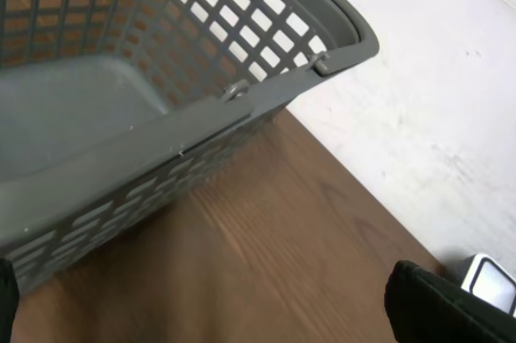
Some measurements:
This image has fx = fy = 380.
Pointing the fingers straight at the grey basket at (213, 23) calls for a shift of 0.01 m right and 0.01 m up.
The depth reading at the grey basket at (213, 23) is 0.44 m.
